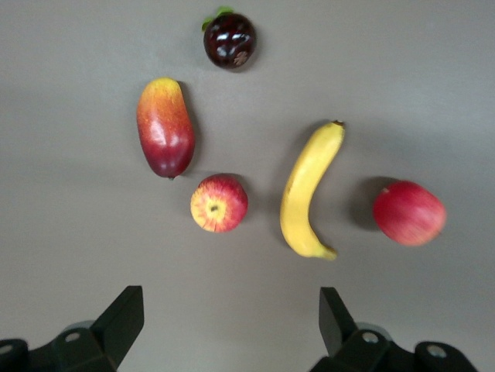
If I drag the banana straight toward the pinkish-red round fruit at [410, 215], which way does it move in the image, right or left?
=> right
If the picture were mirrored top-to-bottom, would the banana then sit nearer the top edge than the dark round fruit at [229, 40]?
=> yes
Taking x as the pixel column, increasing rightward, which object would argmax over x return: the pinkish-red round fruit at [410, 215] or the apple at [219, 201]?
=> the pinkish-red round fruit
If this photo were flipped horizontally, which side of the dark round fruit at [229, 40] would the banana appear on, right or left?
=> left
